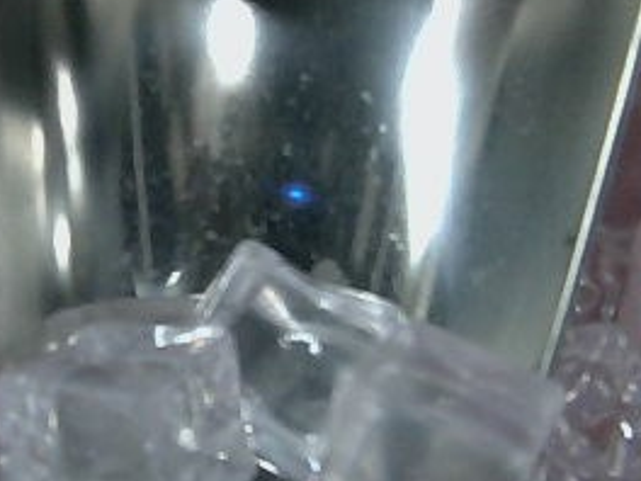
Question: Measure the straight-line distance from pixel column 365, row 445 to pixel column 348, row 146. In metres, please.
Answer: 0.047 m

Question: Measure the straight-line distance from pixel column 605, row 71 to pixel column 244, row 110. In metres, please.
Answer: 0.044 m

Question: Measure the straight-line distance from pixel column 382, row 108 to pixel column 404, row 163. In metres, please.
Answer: 0.008 m

